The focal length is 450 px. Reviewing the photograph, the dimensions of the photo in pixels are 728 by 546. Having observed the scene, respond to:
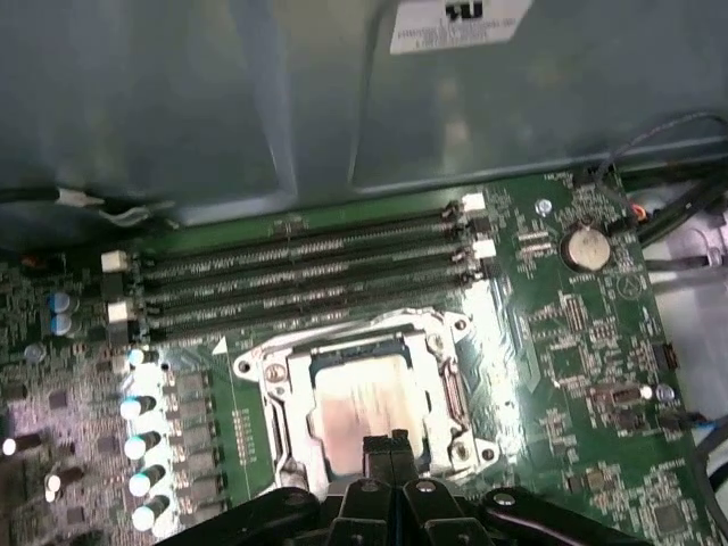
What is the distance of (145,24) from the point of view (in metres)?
0.086

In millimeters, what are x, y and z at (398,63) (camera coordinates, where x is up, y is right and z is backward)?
(52, 9, -110)

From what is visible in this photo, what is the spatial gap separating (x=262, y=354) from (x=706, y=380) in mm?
217

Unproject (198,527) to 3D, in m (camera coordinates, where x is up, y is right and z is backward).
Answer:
(-0.050, -0.033, -0.090)

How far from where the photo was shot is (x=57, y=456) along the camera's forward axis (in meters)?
0.177

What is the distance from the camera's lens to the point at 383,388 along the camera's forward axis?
0.185m

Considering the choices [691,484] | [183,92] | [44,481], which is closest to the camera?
[183,92]

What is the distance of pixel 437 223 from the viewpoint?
20.2 cm

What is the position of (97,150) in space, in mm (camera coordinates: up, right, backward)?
(37, -76, -129)

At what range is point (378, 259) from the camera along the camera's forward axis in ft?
0.654

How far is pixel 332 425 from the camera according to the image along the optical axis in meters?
0.181

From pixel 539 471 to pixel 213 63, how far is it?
195 mm

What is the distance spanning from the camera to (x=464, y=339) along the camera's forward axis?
0.653 feet

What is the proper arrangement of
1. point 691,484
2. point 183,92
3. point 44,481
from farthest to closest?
point 691,484 > point 44,481 > point 183,92

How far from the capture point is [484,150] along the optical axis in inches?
7.01

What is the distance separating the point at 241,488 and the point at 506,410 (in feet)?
0.381

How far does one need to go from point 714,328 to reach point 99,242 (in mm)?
296

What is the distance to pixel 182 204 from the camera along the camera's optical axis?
0.182 m

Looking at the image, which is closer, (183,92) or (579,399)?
(183,92)

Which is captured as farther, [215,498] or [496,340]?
[496,340]

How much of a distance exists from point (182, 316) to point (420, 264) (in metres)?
0.104

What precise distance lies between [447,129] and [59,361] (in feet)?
0.580
